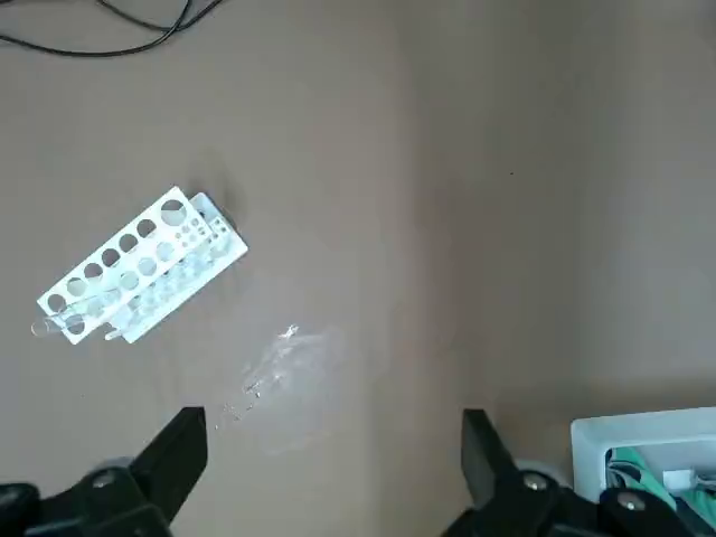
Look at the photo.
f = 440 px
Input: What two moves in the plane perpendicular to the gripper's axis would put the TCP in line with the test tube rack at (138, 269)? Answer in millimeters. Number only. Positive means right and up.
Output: -256, 13
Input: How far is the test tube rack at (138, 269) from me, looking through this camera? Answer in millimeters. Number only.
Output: 503
